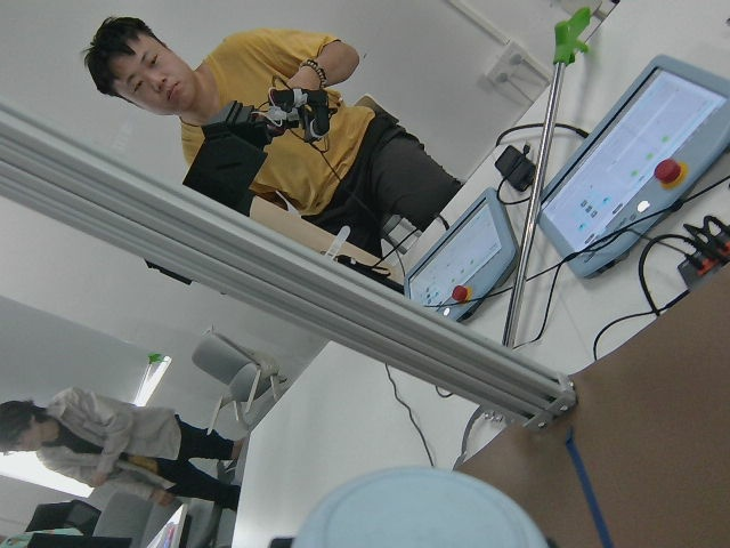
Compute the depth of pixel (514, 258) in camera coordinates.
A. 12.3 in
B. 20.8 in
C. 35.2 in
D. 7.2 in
C
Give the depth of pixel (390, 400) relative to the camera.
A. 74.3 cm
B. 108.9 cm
B
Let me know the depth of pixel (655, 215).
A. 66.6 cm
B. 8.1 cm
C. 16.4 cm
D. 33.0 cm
A
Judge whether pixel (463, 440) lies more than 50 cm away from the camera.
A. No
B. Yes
B
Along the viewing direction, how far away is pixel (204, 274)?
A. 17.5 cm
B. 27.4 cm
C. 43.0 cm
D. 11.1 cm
C
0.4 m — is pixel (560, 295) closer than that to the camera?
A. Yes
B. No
B
